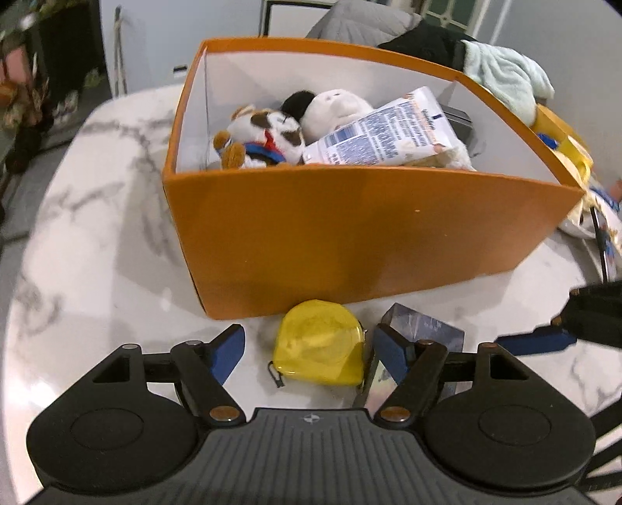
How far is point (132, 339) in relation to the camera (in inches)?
6.38

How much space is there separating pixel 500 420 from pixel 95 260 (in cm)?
26.1

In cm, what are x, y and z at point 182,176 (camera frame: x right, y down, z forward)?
(-4.1, -2.7, 8.5)

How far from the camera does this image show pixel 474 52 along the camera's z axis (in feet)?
1.686

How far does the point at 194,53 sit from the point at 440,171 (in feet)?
5.990

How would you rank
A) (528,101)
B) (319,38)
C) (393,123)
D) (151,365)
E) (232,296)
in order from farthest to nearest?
1. (319,38)
2. (528,101)
3. (393,123)
4. (232,296)
5. (151,365)

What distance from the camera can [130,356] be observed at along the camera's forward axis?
7.8 cm

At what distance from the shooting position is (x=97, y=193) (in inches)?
8.90

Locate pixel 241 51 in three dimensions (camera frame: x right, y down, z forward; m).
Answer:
(-0.065, -0.194, 0.214)

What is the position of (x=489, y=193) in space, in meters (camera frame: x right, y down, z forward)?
(0.093, -0.034, 0.128)

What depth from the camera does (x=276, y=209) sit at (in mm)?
106

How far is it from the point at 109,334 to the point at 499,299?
320 mm

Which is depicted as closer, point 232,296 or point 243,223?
point 243,223

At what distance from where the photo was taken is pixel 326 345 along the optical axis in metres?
0.162

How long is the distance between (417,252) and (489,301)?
123 millimetres

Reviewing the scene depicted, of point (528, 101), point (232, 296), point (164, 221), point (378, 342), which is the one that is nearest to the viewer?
point (378, 342)

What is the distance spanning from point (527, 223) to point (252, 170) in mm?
194

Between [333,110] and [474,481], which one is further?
[333,110]

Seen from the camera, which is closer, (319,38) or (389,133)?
(389,133)

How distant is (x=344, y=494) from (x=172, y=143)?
117 millimetres

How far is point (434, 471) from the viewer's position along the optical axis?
39 millimetres

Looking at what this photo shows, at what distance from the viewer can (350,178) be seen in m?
0.101

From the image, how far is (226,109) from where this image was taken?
10.26 inches
